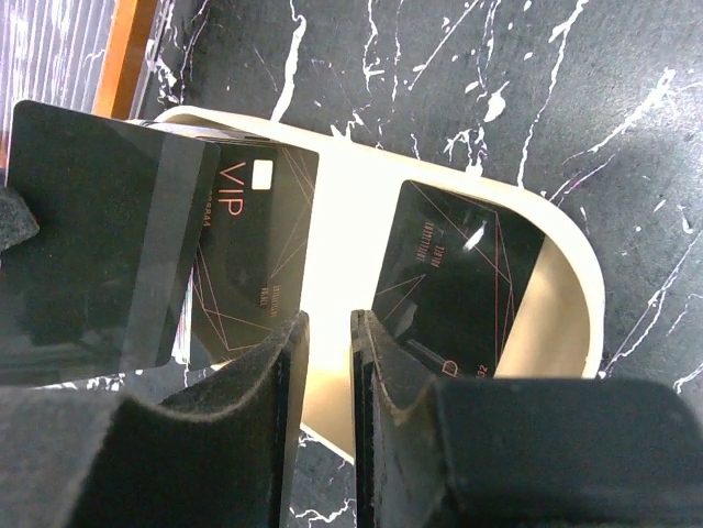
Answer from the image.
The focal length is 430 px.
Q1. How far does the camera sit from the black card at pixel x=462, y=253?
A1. 0.153 m.

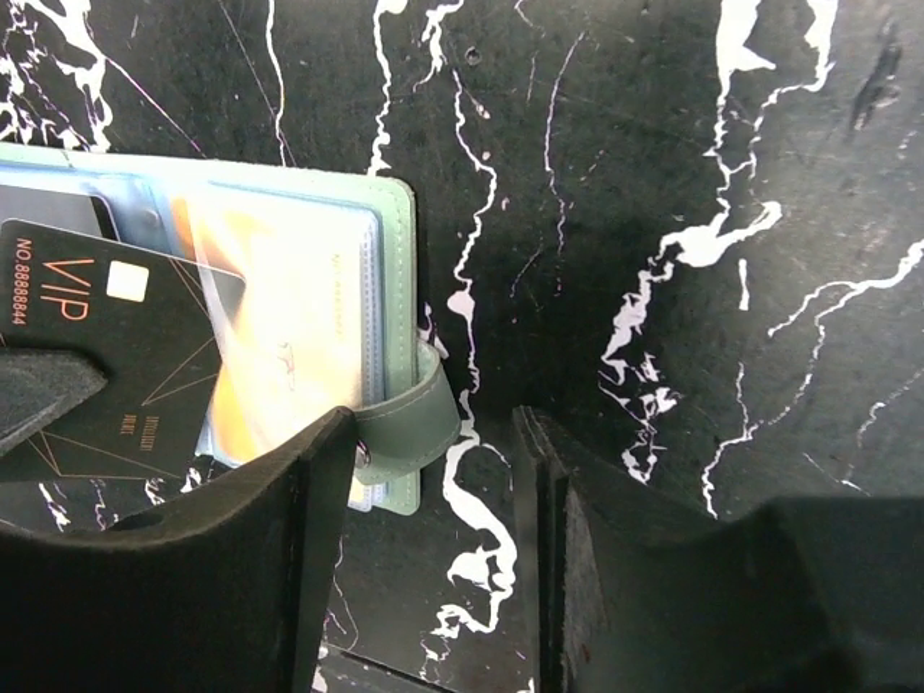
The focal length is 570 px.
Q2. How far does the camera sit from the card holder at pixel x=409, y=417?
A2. 0.146 m.

